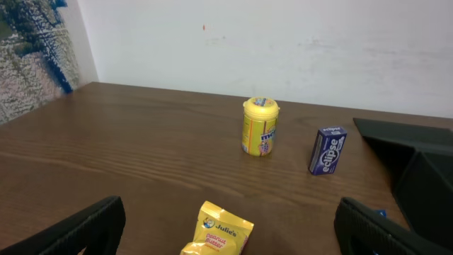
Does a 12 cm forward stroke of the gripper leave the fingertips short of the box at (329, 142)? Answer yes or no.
yes

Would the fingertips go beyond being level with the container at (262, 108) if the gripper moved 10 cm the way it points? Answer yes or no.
no

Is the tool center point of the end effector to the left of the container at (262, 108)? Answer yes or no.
yes

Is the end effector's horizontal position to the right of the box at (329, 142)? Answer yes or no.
no

